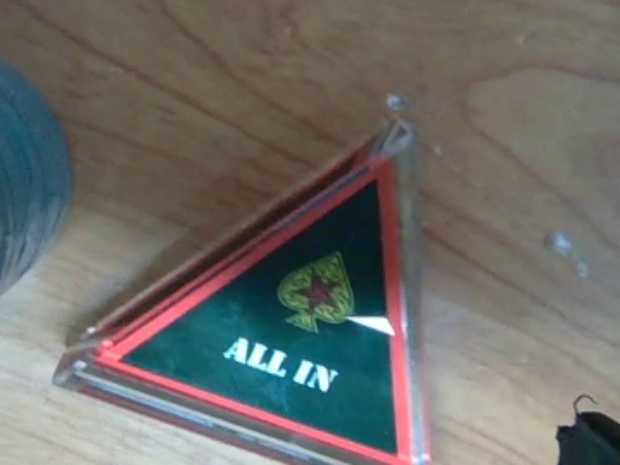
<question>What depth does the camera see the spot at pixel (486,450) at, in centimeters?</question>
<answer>13.1 cm</answer>
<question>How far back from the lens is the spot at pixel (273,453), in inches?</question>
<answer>4.8 in</answer>
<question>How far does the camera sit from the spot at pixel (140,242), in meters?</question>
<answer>0.109 m</answer>
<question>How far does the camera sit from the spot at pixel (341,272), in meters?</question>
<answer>0.108 m</answer>
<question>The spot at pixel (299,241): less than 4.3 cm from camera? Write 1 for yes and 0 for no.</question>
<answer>0</answer>
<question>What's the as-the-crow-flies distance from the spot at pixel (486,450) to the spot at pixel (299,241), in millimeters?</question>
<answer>58 mm</answer>
